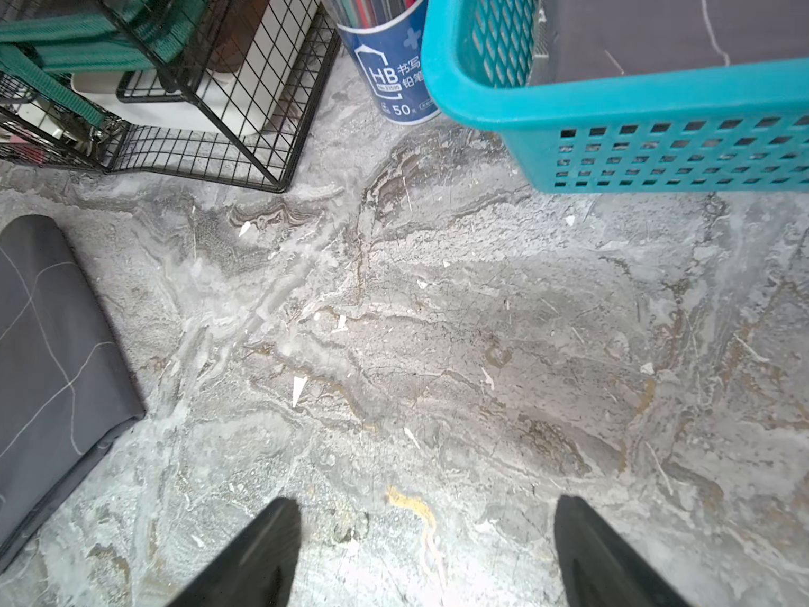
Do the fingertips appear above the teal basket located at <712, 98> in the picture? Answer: No.
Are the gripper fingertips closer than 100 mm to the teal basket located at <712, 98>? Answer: No.
